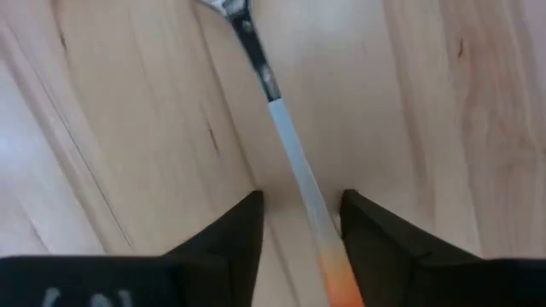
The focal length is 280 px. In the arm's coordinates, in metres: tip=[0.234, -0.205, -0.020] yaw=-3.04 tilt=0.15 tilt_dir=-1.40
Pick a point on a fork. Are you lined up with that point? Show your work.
Fork: at (281, 128)
Going straight down, the gripper lands at: (303, 201)
Offset right in the image ≈ -0.008 m
Offset up in the image ≈ 0.030 m
Image right, in the arm's axes = (cos(yaw), sin(yaw)) = (cos(-3.04), sin(-3.04)) = (-0.995, -0.101)
Image up, in the arm's axes = (-sin(yaw), cos(yaw)) = (0.101, -0.995)
Move = offset right * image right + offset up * image up = -0.008 * (-0.995, -0.101) + 0.030 * (0.101, -0.995) = (0.011, -0.029) m
New position = tip + move = (0.234, -0.205) + (0.011, -0.029) = (0.245, -0.234) m
Length of the move = sqrt(0.011^2 + (-0.029)^2) = 0.031 m
Lined up (within 0.02 m)? 0.031 >= 0.02, so no
